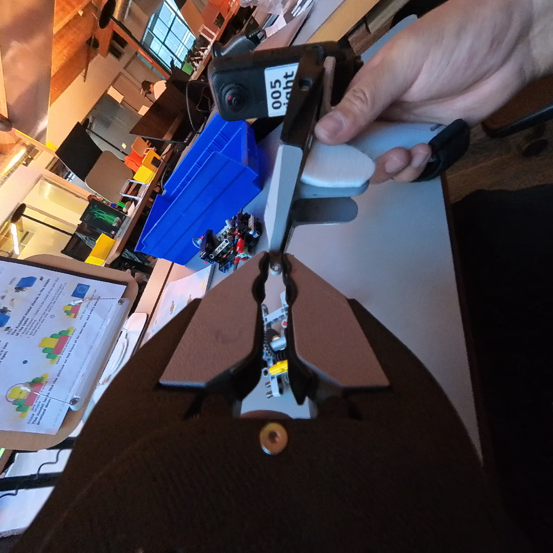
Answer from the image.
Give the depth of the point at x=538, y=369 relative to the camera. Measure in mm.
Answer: 130 mm
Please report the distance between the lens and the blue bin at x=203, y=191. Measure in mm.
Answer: 392 mm
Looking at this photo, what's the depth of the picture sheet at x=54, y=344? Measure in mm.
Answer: 445 mm
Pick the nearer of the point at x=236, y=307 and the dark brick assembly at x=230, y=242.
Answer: the point at x=236, y=307
